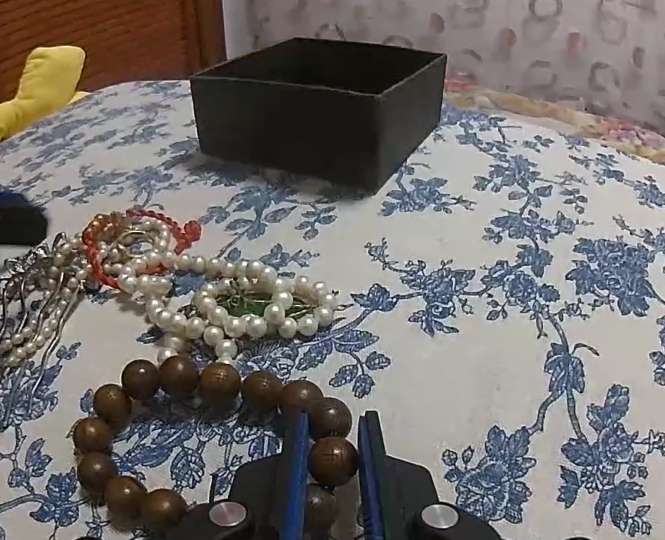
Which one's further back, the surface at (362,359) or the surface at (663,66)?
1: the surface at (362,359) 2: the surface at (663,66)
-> 2
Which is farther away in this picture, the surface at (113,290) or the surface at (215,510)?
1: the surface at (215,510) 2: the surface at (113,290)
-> 2
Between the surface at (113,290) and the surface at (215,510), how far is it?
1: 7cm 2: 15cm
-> 2
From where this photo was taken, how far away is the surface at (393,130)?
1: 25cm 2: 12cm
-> 1
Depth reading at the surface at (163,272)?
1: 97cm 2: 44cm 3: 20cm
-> 3
